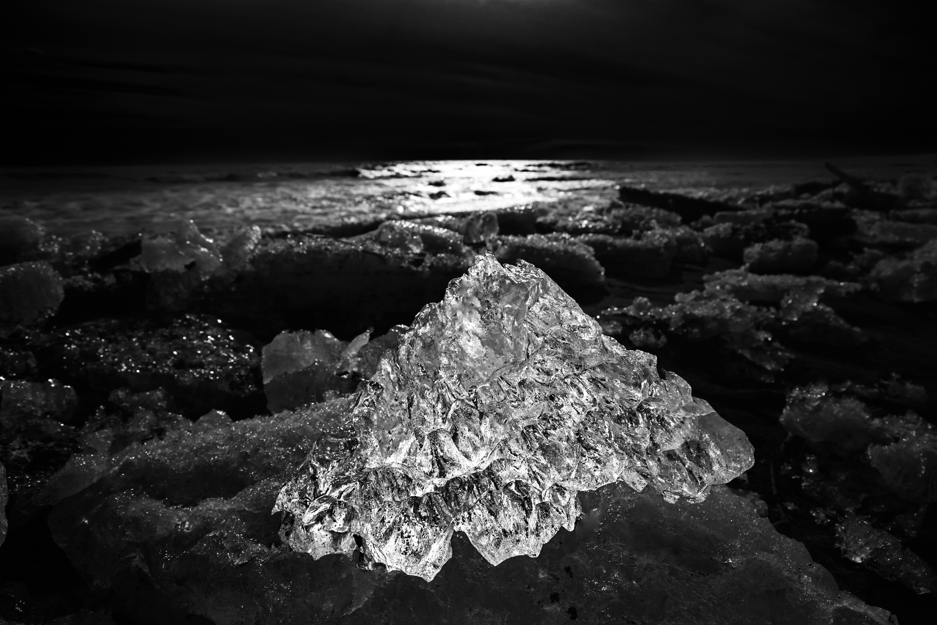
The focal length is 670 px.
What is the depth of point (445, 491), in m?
0.63
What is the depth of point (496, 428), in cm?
60.9
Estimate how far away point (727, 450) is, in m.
0.69
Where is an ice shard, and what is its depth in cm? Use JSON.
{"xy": [502, 431], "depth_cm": 61.3}
